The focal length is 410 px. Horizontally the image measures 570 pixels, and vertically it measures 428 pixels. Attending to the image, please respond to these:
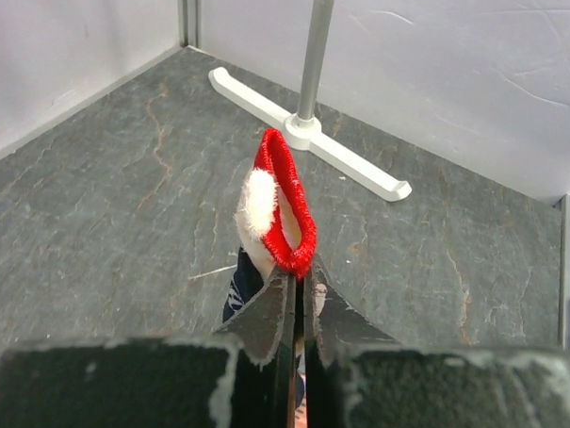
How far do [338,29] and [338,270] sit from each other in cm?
39.5

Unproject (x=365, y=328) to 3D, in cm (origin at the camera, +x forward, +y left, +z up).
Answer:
(8.1, -1.6, -2.3)

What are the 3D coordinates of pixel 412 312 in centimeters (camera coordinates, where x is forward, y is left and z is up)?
(46.5, -14.8, -11.4)

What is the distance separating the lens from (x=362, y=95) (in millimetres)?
699

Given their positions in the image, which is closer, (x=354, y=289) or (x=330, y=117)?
(x=354, y=289)

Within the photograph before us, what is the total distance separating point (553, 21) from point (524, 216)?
0.271 metres

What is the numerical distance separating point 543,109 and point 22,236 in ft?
2.300

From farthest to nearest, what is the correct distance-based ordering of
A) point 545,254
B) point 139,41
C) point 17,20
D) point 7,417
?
point 139,41
point 545,254
point 17,20
point 7,417

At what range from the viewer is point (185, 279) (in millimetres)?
451

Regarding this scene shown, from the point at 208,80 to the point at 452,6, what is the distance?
39.3 centimetres

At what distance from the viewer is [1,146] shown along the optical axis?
1.746 feet

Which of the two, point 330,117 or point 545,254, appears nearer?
point 545,254

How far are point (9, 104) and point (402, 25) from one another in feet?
1.794

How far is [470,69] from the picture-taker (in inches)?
23.20

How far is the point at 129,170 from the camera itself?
0.538 meters

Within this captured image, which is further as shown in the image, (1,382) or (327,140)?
(327,140)

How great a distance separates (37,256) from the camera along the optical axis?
443 mm

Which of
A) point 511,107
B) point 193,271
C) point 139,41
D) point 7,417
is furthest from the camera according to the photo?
point 139,41

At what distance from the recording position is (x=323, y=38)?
0.494 metres

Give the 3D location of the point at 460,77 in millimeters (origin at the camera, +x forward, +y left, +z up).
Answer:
(604, -267, 207)

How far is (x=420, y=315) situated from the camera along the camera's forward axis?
1.522 ft

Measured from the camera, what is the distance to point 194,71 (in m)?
0.701

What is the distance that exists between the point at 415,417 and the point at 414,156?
660 mm
